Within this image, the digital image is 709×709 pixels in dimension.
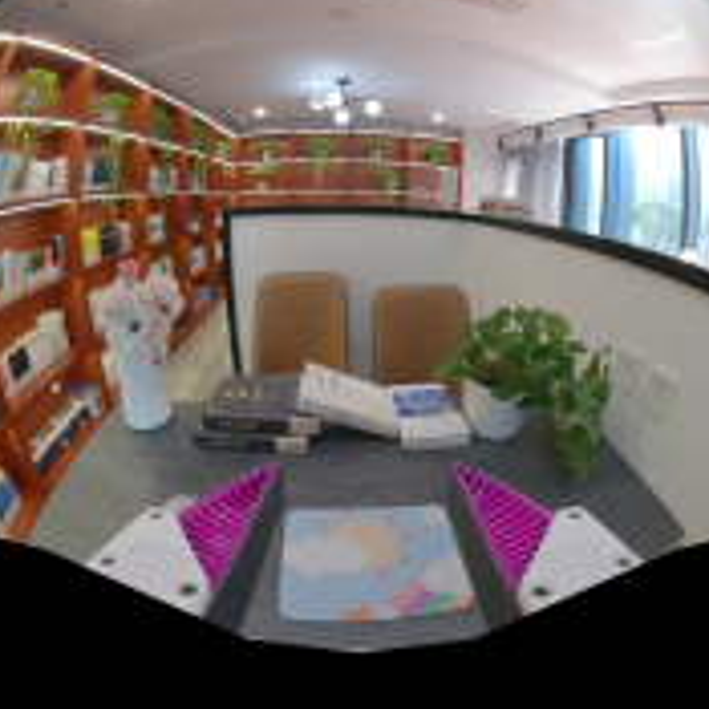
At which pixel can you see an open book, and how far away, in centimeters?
[346,395], 72.3 centimeters

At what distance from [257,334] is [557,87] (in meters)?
2.665

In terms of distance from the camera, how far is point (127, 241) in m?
2.081

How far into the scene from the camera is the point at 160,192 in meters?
2.383

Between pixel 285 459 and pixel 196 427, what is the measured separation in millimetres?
197

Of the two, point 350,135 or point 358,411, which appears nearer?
point 358,411

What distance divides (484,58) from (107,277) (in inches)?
119.35

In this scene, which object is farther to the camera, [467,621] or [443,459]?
[443,459]

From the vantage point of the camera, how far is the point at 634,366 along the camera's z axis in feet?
1.870

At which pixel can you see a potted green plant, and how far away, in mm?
(532, 370), 543 mm

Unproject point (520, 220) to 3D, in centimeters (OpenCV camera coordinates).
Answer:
(54.4, -43.1, 101.0)

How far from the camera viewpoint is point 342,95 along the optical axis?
213.0 centimetres

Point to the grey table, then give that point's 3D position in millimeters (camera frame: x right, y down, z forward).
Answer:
(151,488), at (-367, 249, 532)

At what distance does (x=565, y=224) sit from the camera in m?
3.149

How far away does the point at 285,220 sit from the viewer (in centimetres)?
150.9

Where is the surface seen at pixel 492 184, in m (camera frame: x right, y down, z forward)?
(1.842, -2.252, 4.089)

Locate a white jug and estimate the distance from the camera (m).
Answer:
[143,386], 0.671 m

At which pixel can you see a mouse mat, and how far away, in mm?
(374, 561), 441 mm

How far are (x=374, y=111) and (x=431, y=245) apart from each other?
175.4 cm

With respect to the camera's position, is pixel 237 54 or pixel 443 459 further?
pixel 237 54

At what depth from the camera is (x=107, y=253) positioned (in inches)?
73.13

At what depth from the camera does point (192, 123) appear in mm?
2742
